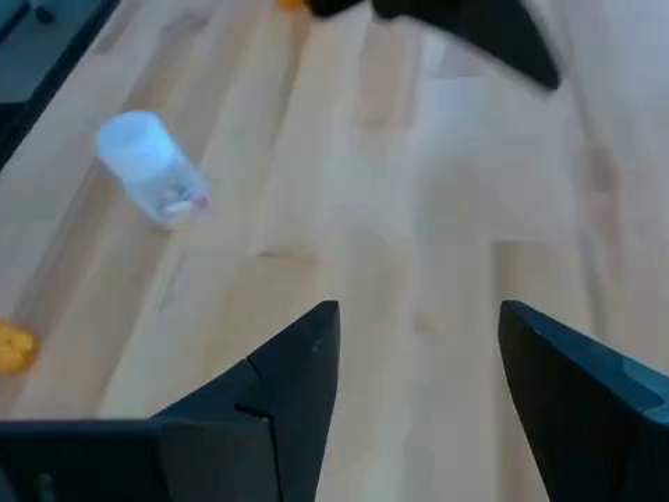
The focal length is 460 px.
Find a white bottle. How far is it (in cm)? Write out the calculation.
Pixel: (141, 154)
Edge pixels: (114, 117), (184, 215)
Span in the image = √((184 - 114)² + (215 - 117)²) = 120 px
True span ≈ 5.9 cm
Depth = focal length · true span / span in the image = 460 · 5.9 / 120 = 22.6 cm
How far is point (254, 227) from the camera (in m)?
0.25
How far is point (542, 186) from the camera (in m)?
0.24
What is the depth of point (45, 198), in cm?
28.1
